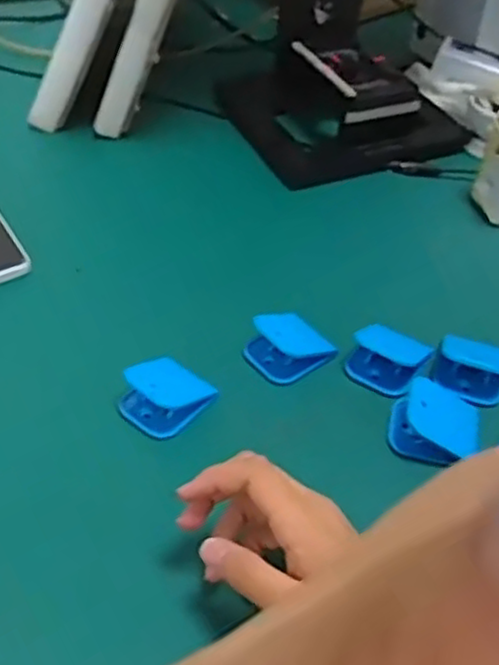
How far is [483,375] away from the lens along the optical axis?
0.506m

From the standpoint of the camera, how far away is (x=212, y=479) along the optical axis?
1.176 ft

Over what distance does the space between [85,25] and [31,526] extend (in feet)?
1.439

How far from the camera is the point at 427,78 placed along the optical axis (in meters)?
0.799

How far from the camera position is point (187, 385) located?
47.6 cm

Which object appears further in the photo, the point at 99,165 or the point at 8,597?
the point at 99,165

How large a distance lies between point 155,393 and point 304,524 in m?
0.155

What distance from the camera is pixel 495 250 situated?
0.691 meters

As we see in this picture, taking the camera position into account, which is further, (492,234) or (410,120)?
(410,120)

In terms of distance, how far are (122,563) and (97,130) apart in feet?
1.401

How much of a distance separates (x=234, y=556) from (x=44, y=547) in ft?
0.669

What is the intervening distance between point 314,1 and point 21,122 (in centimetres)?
31.5

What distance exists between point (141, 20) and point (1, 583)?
0.475m

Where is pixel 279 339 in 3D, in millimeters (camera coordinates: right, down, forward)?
(20, 5, 495)

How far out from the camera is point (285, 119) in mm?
732

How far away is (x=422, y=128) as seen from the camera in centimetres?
76.1

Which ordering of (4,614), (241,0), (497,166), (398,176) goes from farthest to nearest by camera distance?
(241,0), (398,176), (497,166), (4,614)

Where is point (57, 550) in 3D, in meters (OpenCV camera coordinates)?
(-0.135, 0.153, 0.492)

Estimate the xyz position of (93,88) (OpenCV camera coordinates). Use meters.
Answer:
(-0.148, -0.231, 0.682)

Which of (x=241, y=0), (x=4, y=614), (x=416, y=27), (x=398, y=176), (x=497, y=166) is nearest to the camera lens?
(x=4, y=614)

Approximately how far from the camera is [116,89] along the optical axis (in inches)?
26.76

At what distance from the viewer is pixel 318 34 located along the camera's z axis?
0.741 metres
